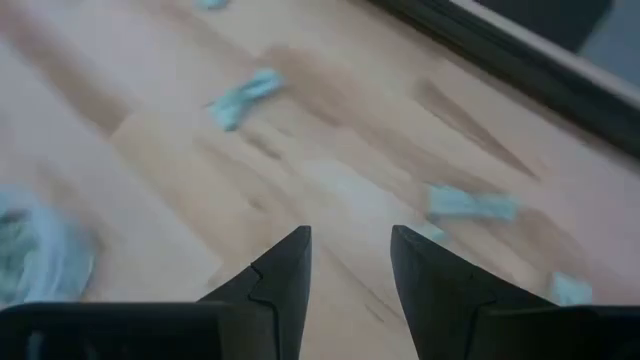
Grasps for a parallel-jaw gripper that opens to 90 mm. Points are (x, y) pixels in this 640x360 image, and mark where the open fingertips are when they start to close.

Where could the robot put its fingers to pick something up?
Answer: [[469, 235], [473, 178]]

